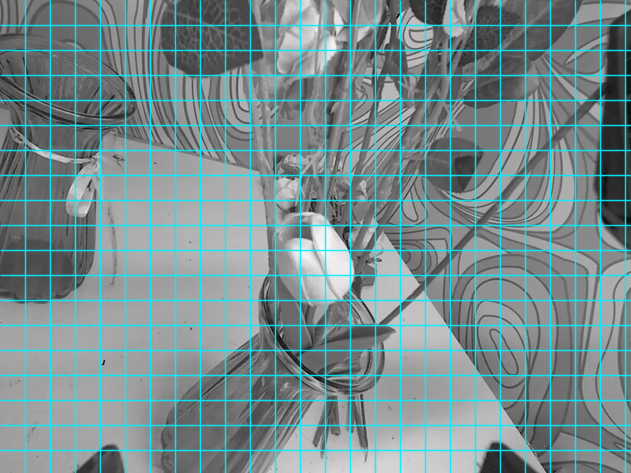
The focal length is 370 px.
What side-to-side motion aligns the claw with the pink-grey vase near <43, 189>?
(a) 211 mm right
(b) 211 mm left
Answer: (b)
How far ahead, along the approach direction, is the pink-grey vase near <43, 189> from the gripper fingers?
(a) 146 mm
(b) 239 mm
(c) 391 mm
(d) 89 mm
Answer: (b)
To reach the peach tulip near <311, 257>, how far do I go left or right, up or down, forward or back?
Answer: 6 mm right, 15 mm up, 82 mm forward.
